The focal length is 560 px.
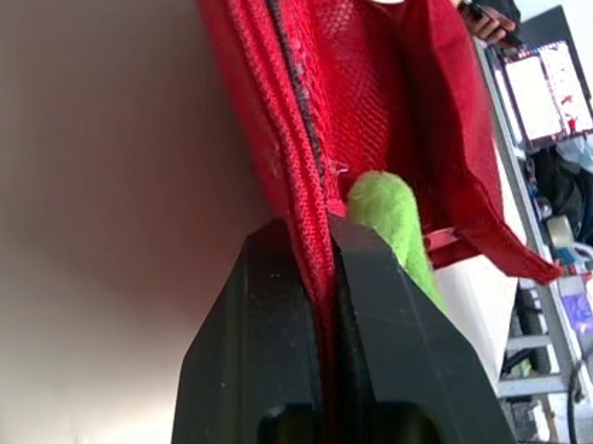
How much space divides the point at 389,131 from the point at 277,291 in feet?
0.485

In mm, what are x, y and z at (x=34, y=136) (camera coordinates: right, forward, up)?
(-55, 111, 18)

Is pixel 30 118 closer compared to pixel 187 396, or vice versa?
pixel 187 396

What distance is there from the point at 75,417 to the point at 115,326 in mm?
20

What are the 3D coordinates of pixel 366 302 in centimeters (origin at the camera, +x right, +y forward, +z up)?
(0.8, 6.6, -0.9)

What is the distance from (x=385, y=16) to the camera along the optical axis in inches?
8.41

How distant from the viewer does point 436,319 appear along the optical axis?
0.067m

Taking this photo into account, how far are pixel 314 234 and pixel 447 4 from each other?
0.178m

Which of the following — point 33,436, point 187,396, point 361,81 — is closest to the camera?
point 187,396

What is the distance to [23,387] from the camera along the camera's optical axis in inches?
3.85

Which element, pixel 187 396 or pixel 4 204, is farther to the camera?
pixel 4 204

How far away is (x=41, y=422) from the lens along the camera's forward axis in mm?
100

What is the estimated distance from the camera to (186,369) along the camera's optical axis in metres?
0.062

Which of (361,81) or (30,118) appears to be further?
(361,81)

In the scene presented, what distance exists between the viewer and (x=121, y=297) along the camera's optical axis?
0.121 meters

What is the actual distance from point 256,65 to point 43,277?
6.4cm

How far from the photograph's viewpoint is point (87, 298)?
11.4cm

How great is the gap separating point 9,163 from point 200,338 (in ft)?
0.217

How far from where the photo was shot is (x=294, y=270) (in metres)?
0.071

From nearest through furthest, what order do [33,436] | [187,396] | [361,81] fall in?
1. [187,396]
2. [33,436]
3. [361,81]

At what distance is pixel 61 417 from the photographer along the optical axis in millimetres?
103

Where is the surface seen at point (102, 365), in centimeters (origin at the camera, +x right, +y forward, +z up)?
(-4.0, 11.4, -3.0)

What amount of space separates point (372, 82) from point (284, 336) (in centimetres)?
15.9
